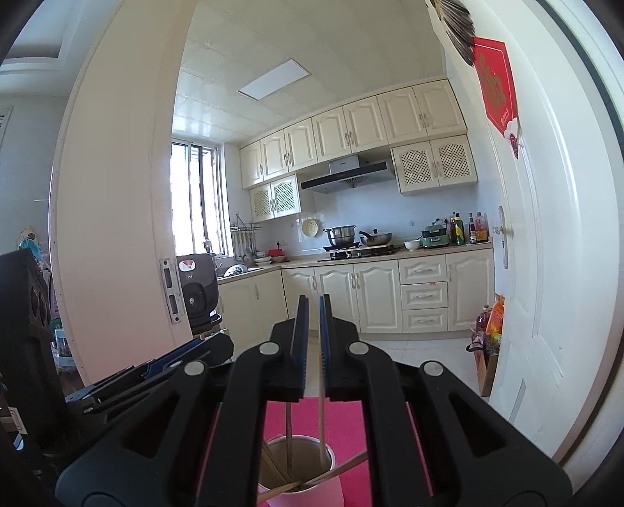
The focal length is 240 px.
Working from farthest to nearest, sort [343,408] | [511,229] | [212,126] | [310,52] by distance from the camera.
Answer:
[212,126]
[310,52]
[511,229]
[343,408]

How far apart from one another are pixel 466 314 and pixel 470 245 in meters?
0.569

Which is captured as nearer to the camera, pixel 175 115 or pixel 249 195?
pixel 175 115

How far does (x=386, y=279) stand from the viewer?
1.962 metres

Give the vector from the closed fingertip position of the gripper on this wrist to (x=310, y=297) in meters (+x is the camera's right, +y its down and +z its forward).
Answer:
(-0.037, 0.527, 2.234)

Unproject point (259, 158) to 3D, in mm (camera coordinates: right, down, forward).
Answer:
(-653, -996, 2762)

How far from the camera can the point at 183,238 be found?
2294 millimetres

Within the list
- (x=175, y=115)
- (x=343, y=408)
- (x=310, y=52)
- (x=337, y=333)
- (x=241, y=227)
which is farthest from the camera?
(x=241, y=227)

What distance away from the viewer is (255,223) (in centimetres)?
302.3

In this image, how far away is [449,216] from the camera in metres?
2.059

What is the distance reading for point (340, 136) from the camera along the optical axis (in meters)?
2.230

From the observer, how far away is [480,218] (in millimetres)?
1628

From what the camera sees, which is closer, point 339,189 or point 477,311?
point 477,311

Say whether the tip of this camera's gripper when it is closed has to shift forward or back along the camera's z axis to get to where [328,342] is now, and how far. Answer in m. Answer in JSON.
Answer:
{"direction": "back", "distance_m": 0.043}

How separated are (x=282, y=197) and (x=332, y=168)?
28.39 inches

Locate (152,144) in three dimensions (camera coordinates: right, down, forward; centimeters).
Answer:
(-36.8, -22.0, 42.7)

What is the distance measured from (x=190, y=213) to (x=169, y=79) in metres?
2.164

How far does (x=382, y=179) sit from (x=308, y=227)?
1.062m

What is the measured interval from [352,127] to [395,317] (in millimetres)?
1822

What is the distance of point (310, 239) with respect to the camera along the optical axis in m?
2.900

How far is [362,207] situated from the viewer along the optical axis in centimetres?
253.6

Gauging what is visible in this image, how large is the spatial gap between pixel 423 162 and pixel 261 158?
182.4 centimetres

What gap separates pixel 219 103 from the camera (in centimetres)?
185.8

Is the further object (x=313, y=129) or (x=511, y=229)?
(x=313, y=129)

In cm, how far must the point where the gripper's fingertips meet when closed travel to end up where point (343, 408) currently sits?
34.0

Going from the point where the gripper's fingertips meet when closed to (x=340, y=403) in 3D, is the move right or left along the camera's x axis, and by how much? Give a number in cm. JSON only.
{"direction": "right", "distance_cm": 4.7}

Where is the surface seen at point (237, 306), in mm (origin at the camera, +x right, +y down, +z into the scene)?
(-653, 565, 1947)
